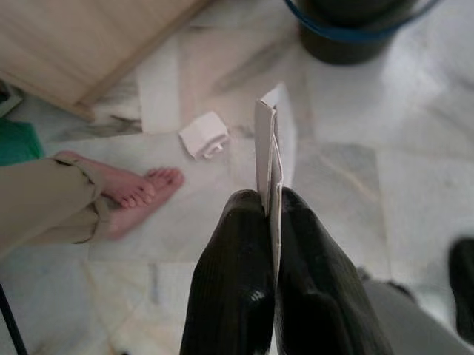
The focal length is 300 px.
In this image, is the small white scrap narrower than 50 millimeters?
no
